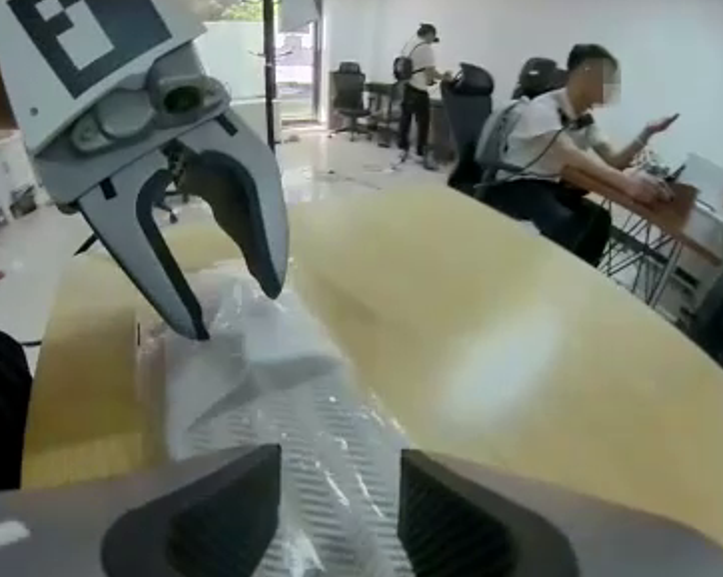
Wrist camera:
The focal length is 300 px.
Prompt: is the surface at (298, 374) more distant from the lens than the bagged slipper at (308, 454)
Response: Yes.

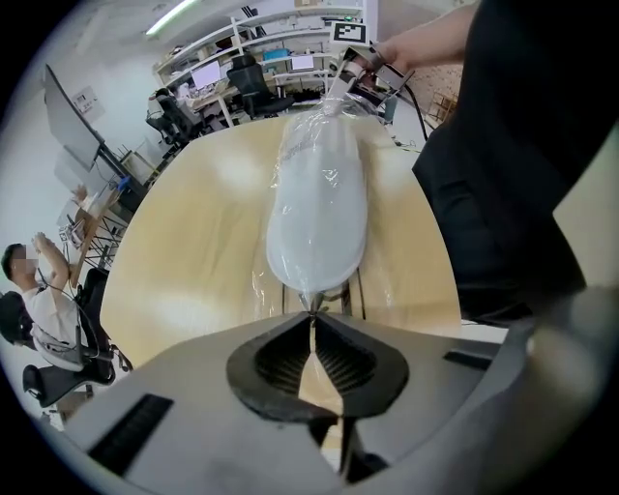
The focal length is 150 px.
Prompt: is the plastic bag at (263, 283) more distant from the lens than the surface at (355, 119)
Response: No.

